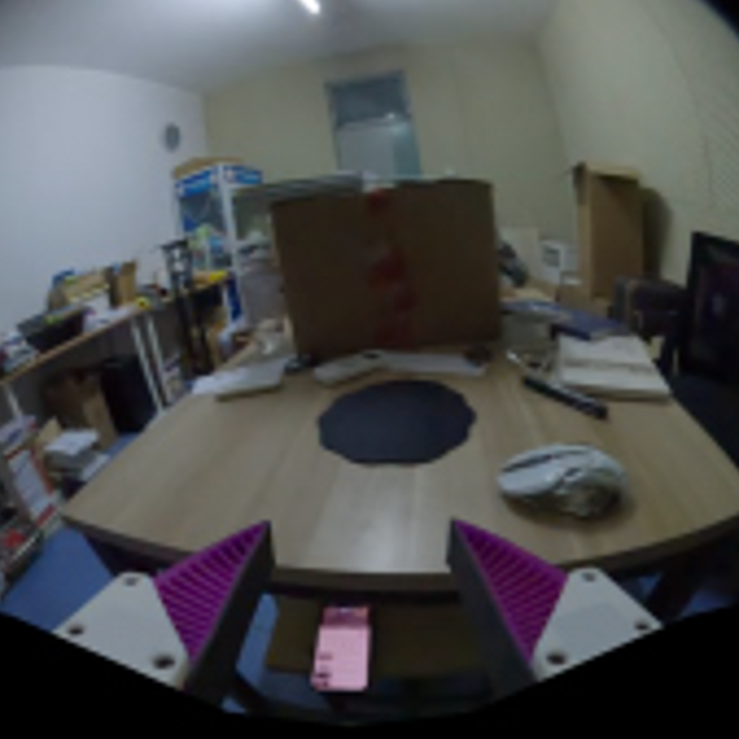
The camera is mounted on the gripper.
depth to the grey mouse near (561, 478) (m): 0.28
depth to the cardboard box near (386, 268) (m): 0.69
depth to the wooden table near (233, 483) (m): 0.39
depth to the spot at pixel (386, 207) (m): 0.65
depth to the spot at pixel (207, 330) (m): 2.80
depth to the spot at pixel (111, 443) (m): 1.87
